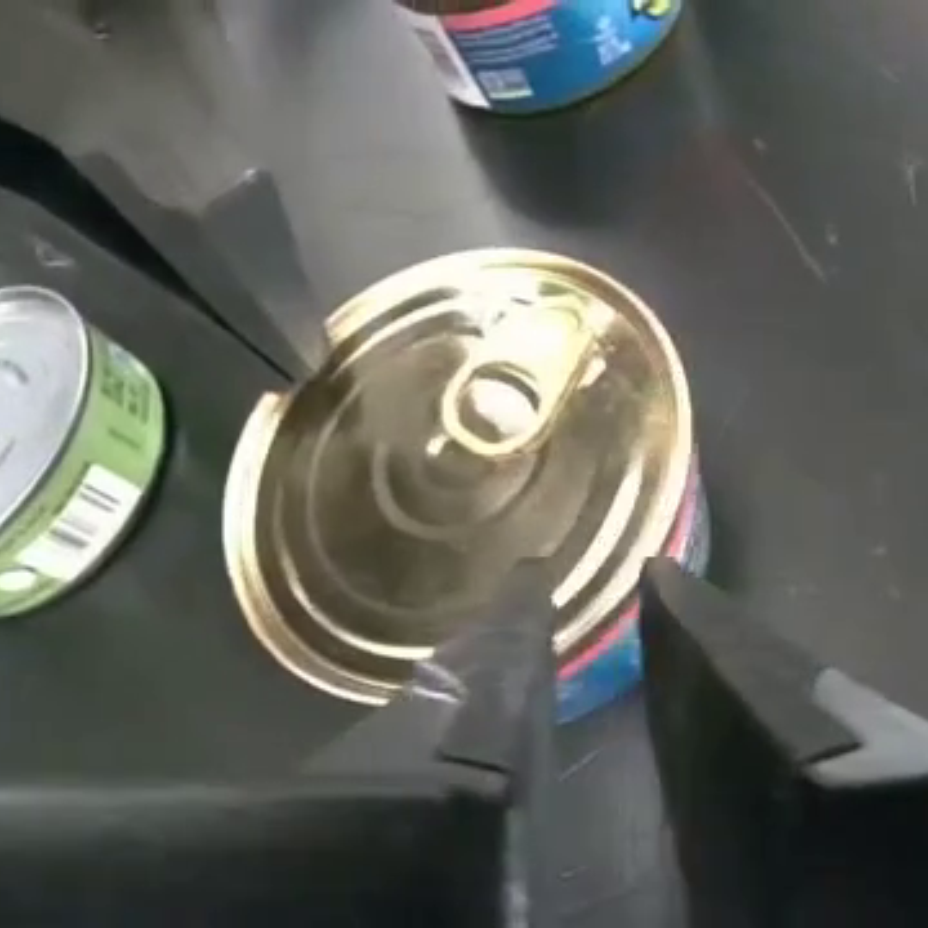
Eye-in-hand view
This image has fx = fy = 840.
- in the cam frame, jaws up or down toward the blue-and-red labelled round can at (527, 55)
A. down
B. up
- B
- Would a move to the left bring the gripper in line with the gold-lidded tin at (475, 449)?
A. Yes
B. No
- A
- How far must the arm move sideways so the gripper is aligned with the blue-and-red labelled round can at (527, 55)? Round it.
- 0.01 meters to the left.
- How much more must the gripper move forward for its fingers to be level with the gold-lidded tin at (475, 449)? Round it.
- 0.04 meters.
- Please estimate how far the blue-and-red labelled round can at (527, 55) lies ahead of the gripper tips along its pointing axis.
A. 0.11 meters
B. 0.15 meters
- B
